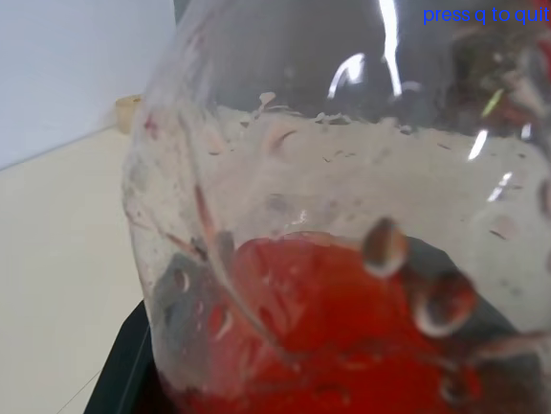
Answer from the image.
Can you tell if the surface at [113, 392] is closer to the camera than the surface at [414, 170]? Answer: Yes.
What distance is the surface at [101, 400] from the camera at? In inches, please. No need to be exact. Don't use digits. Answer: Two inches.
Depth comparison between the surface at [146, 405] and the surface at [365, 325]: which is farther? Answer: The surface at [365, 325].
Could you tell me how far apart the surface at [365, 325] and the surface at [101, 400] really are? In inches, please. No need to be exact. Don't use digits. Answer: Two inches.
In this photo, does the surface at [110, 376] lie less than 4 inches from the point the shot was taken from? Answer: Yes.
